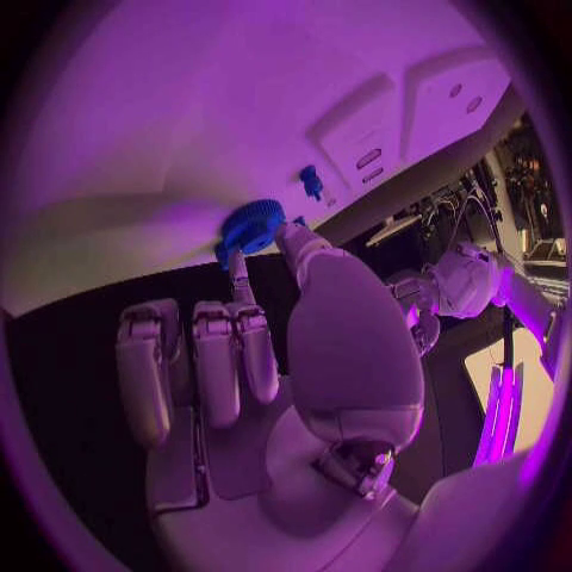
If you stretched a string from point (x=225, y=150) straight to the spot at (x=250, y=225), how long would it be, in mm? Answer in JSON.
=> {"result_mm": 66}
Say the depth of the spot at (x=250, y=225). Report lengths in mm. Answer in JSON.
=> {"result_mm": 130}
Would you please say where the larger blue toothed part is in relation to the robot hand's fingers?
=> It is held between the tips of the thumb and a finger.
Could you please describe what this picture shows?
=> Under purple light, a robot hand with jointed fingers pinches a blue toothed part near a pale surface where a smaller blue piece sits, with another robotic hand and a glowing purple strip off to the side.
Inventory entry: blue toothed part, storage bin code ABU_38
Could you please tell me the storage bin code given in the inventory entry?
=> ABU_38
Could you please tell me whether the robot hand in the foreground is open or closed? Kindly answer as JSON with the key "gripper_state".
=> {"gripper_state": "closed"}
